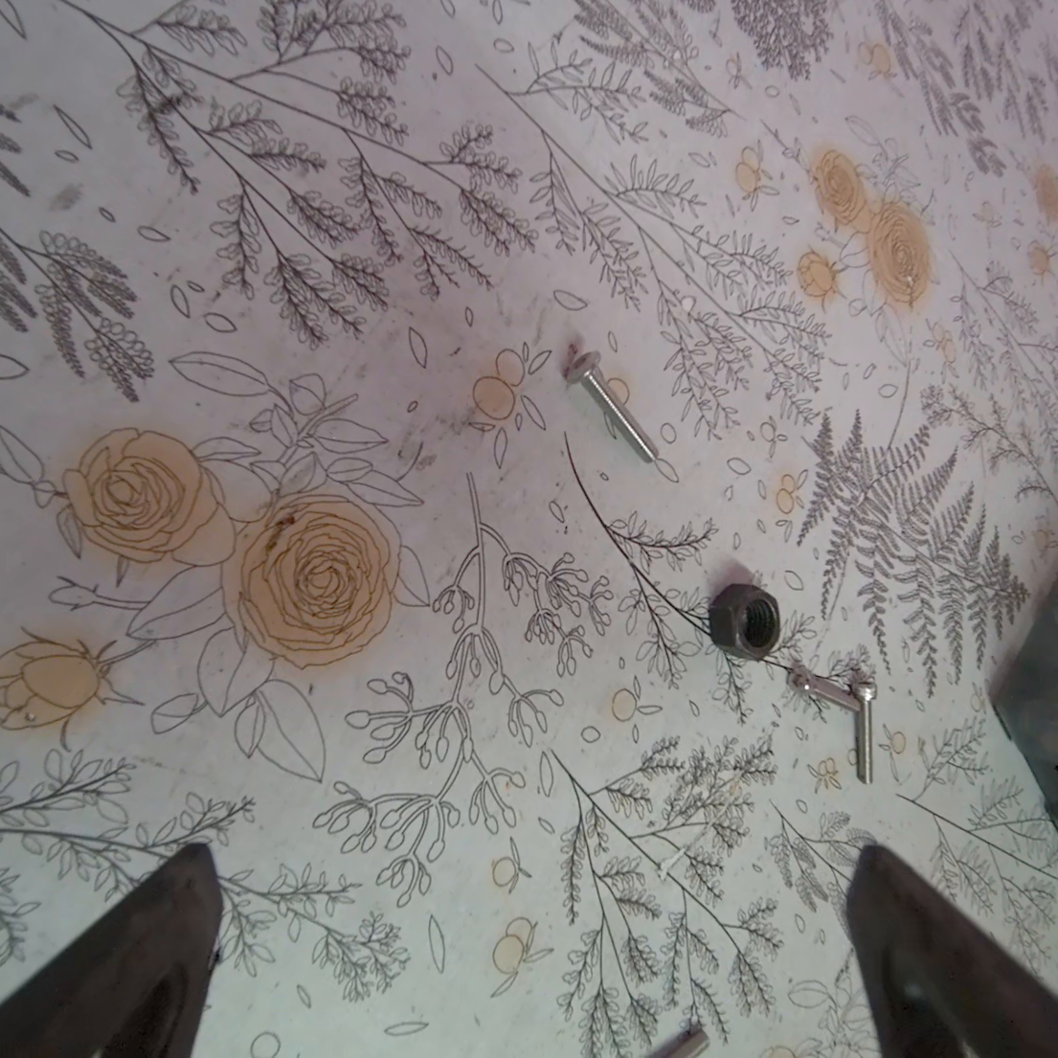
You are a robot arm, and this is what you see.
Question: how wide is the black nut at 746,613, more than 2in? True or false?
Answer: false

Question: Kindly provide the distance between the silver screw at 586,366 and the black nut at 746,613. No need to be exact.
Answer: about 0.09m

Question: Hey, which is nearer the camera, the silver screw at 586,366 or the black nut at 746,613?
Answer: the silver screw

